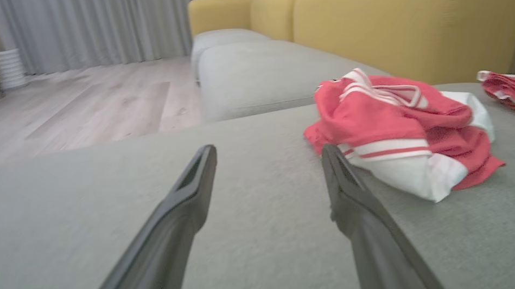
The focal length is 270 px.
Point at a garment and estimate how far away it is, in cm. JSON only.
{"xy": [403, 134], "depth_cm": 21.8}
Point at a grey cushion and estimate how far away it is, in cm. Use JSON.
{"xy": [260, 77], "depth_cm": 76.1}
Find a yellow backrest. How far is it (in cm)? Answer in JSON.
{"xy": [420, 14], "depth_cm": 71.8}
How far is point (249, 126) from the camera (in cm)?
41.5
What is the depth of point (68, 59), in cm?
316.8
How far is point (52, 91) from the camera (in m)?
2.298
